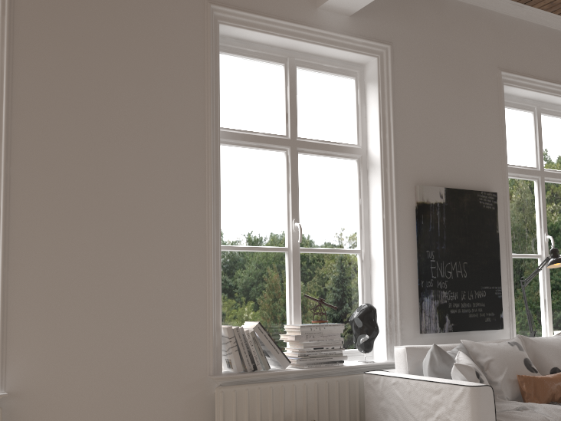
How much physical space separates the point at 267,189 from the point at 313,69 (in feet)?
2.69

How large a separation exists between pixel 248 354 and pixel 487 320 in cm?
170

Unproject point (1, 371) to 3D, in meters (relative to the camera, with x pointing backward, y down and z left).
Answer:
(-2.94, 0.69, 1.18)

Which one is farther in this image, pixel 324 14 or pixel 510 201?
pixel 510 201

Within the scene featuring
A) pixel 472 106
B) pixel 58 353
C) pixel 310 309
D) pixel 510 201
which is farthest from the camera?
pixel 510 201

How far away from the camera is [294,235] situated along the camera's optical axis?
3931 mm

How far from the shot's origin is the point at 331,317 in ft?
13.2

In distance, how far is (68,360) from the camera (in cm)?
308

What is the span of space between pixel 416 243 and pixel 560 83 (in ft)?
6.24

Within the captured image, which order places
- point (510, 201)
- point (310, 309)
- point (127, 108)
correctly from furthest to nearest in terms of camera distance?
point (510, 201), point (310, 309), point (127, 108)

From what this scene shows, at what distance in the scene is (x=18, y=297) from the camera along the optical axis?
3017 mm

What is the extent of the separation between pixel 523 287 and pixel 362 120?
1687 millimetres

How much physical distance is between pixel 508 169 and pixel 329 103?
155 centimetres

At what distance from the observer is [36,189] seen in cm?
311

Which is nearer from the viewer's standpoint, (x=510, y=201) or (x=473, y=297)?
(x=473, y=297)

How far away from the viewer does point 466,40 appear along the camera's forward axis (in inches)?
180

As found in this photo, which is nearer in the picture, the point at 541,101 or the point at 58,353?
the point at 58,353

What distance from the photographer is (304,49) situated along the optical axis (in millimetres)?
4075

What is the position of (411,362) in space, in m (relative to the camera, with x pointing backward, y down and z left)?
(-3.54, 0.80, -0.69)

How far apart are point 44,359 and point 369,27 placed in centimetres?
263

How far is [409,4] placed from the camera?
4358 mm

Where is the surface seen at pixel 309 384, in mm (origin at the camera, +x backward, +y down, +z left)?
(-3564, 921, -152)

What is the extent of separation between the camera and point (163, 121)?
345cm
